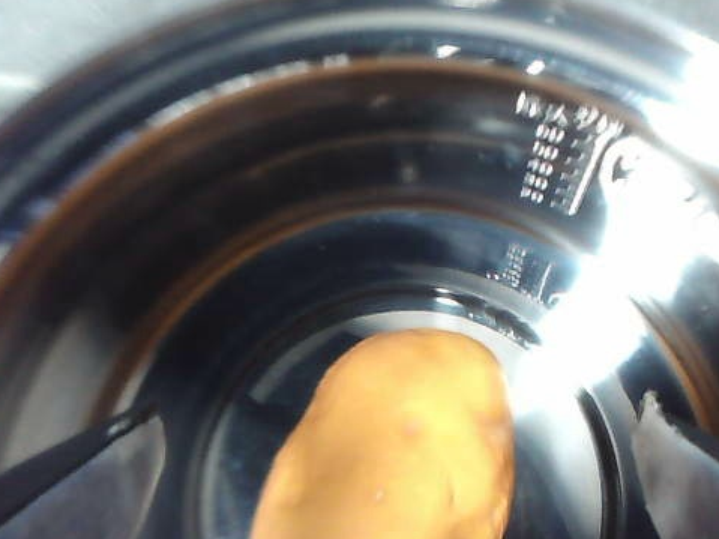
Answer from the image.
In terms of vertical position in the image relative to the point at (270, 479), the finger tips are further up.
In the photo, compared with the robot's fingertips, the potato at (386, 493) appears lower.
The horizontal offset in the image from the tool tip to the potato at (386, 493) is 0.3 centimeters to the left.
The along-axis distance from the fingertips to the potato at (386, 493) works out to 1.0 centimeters.
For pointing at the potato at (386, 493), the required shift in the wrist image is down.
